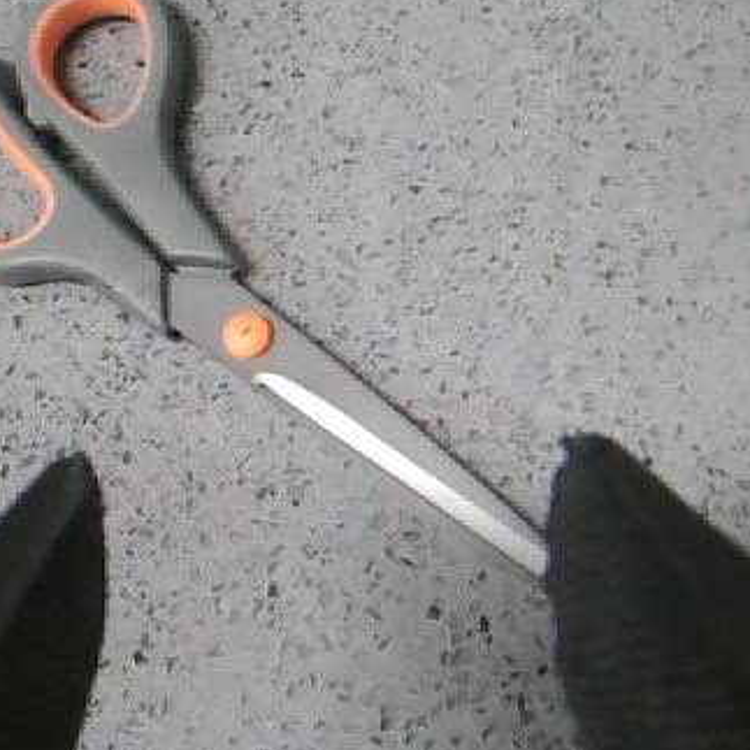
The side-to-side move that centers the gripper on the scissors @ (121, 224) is 4.6 cm to the left.
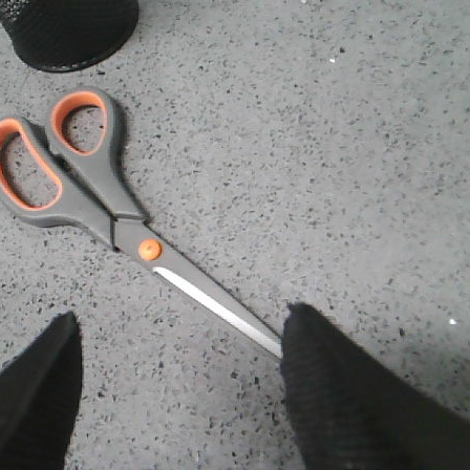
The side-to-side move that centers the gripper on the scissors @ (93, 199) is 4.4 cm to the left.
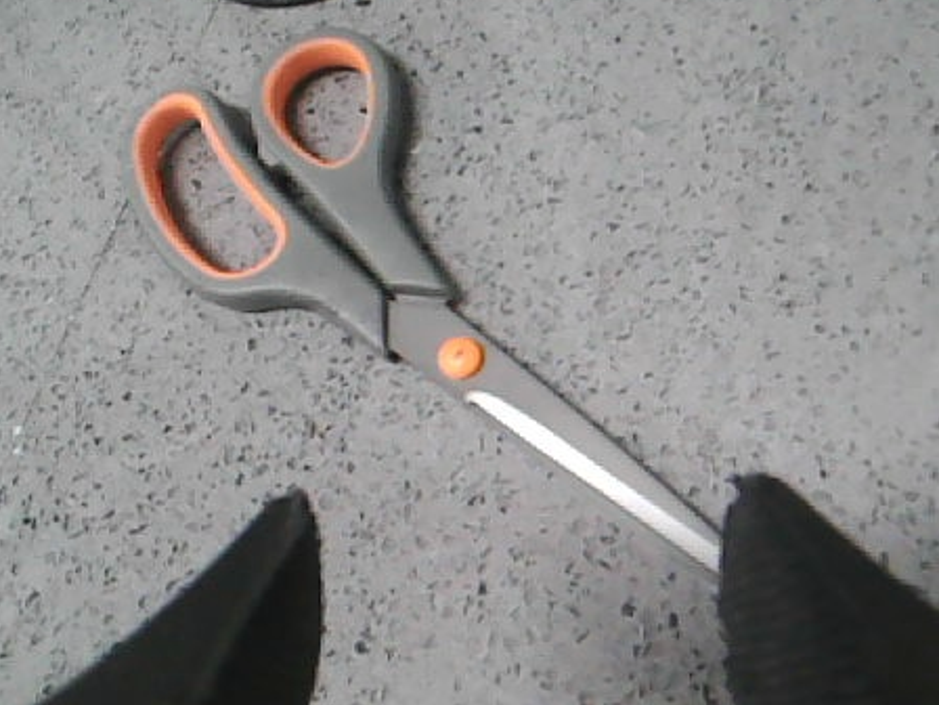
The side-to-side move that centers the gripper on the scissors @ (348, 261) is 4.2 cm to the left.
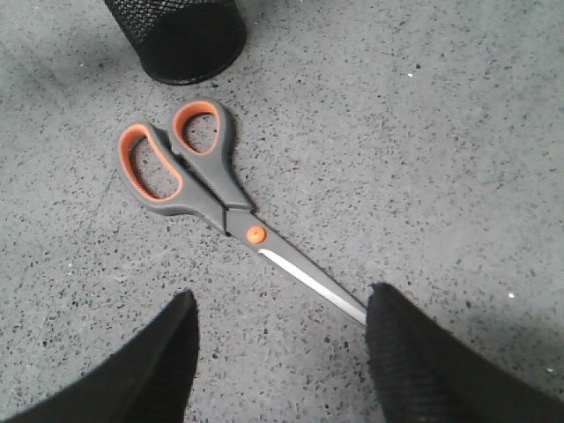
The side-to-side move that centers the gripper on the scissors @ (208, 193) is 4.3 cm to the left.
